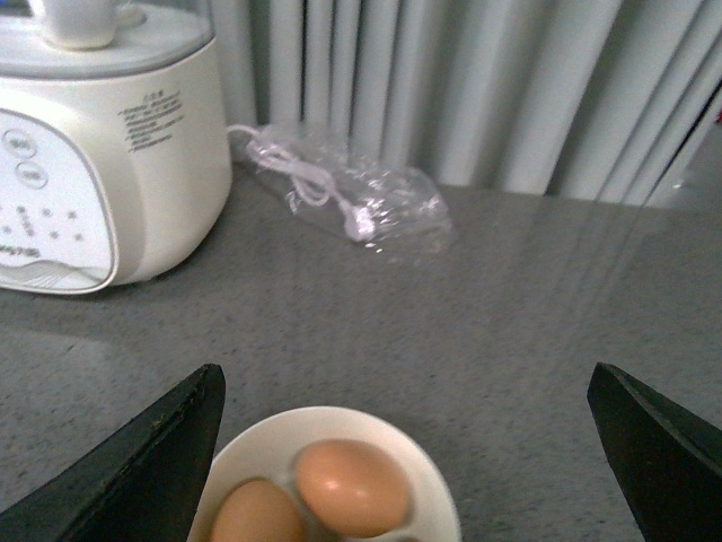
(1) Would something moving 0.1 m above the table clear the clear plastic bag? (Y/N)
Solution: Y
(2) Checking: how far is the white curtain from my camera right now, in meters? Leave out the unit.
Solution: 0.519
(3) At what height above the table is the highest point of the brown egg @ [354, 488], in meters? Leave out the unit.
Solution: 0.043
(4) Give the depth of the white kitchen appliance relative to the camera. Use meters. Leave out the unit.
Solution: 0.269
